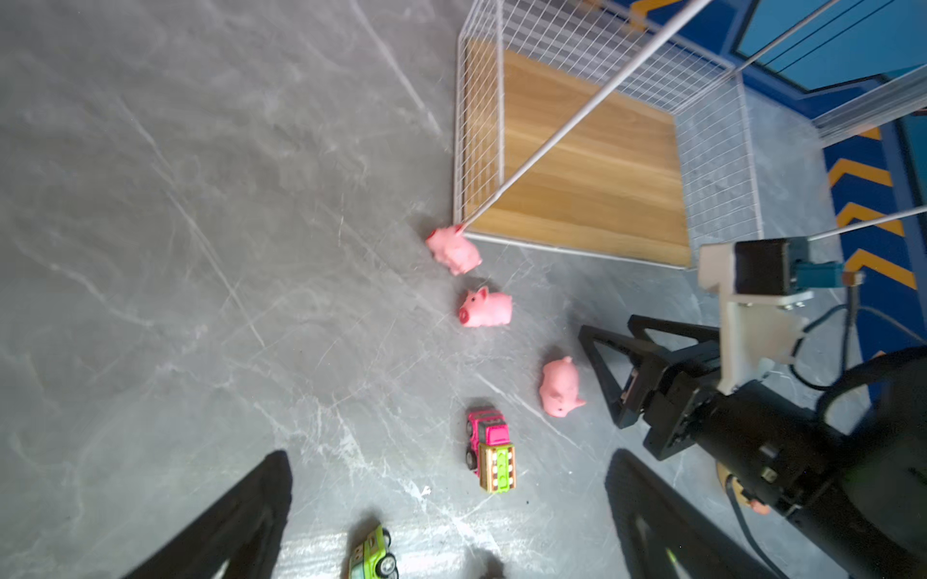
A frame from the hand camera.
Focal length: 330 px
camera proximity the pig at (561, 399) vs the pink truck:
pink truck
the pig at (561, 399) est. width (m):
0.034
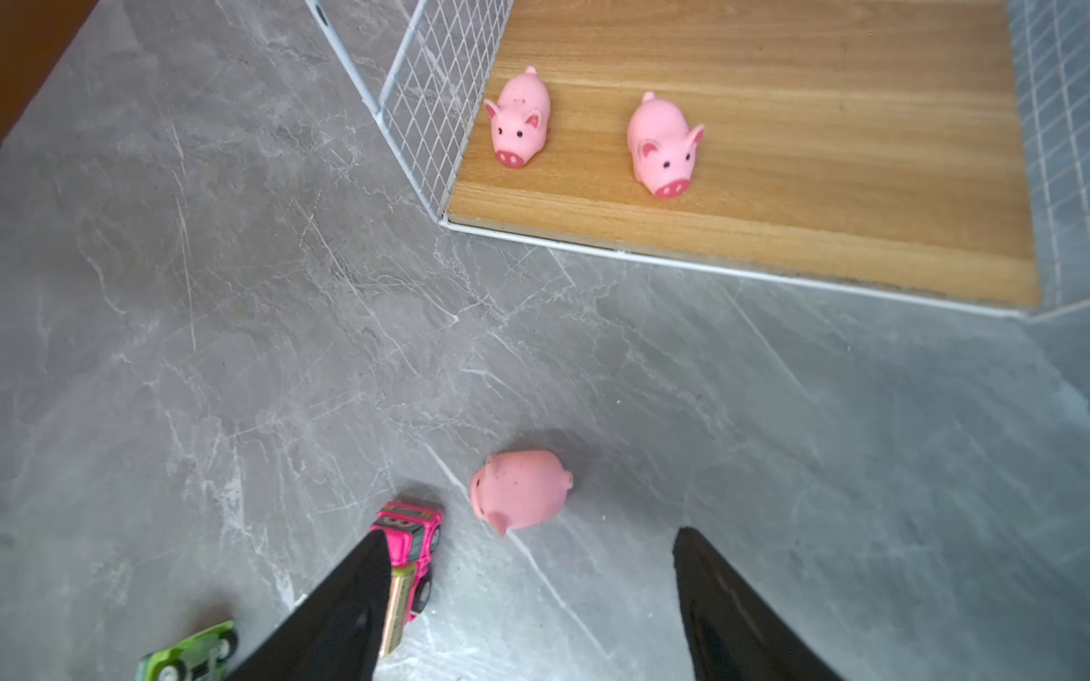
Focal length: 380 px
the small pale pink plastic pig at (664, 143) est. width (m):
0.036
